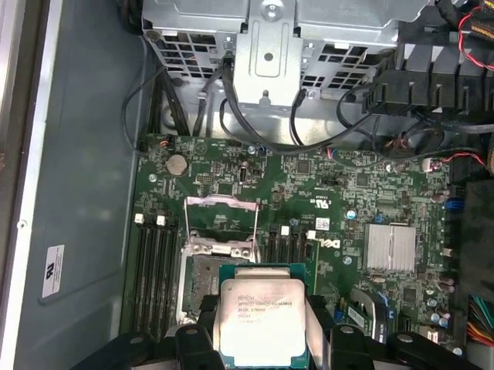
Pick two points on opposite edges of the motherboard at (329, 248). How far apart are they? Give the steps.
Actual span ≈ 30.1 cm
Opposite edges: (129, 235), (442, 256)
Span in pixels = √((442 - 129)² + (256 - 235)²) = 314 px
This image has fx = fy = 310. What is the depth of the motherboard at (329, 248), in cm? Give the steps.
Distance = focal length × actual span / span in pixels = 310 × 30.1 / 314 = 29.7 cm
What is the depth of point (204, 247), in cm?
29.0
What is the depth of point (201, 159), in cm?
30.2
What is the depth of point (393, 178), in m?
0.297
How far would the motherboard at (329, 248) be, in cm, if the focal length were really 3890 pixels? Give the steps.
Distance = focal length × actual span / span in pixels = 3890 × 30.1 / 314 = 372.9 cm
